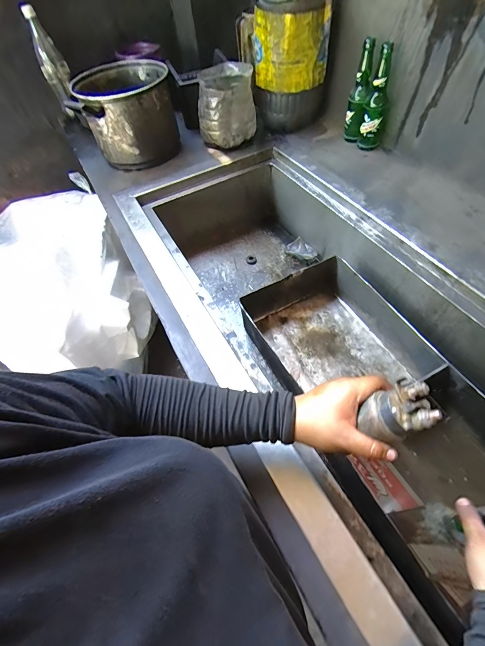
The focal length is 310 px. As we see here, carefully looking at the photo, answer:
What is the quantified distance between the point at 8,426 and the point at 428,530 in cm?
54.9

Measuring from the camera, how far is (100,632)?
13.6cm

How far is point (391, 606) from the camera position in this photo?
1.094 feet

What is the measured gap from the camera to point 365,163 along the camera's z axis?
810 mm

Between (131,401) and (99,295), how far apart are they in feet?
2.707

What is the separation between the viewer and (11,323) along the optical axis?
891 millimetres

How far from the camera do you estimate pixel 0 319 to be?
0.883 metres

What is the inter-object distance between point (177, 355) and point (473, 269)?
22.71 inches

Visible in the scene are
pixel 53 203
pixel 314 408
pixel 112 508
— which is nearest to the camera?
pixel 112 508

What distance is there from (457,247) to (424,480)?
45.6cm

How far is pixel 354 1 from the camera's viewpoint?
2.387ft

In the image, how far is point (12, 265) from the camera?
1.017 metres

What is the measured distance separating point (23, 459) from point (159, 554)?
0.297ft

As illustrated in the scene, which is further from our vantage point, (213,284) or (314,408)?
(213,284)

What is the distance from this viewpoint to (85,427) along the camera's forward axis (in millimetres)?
225

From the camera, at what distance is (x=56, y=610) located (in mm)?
131

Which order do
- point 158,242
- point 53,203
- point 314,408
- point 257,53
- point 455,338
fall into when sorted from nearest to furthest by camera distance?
1. point 314,408
2. point 455,338
3. point 158,242
4. point 257,53
5. point 53,203

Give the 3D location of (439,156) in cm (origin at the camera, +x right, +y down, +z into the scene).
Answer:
(46.4, -39.2, 72.3)

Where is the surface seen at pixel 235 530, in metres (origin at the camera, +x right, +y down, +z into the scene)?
(-0.005, 0.144, 0.213)

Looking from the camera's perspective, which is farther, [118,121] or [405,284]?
[118,121]

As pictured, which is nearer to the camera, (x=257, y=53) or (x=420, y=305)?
(x=420, y=305)

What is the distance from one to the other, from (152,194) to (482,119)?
2.514 feet

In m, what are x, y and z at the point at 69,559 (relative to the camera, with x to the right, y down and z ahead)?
(-0.081, 0.111, 0.144)
